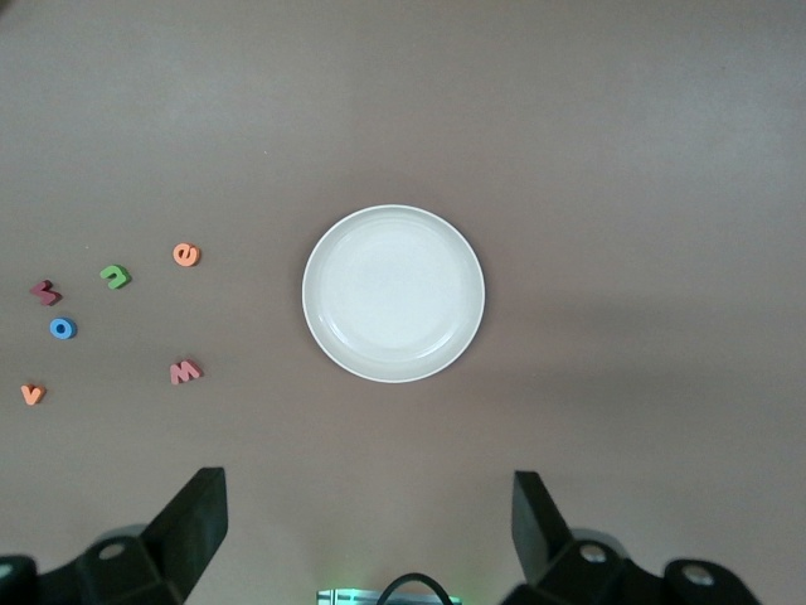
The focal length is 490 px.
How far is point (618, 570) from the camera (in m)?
0.099
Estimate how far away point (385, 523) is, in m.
0.627
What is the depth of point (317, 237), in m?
0.541
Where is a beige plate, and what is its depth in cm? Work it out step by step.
Position in the image: (393, 294)
Opposite edges: (302, 293), (485, 293)
Span in the image = 485 - 302 = 183 px
Real span ~ 20.0 cm
Depth = focal length * real span / span in the image = 490 * 20.0 / 183 = 53.6 cm
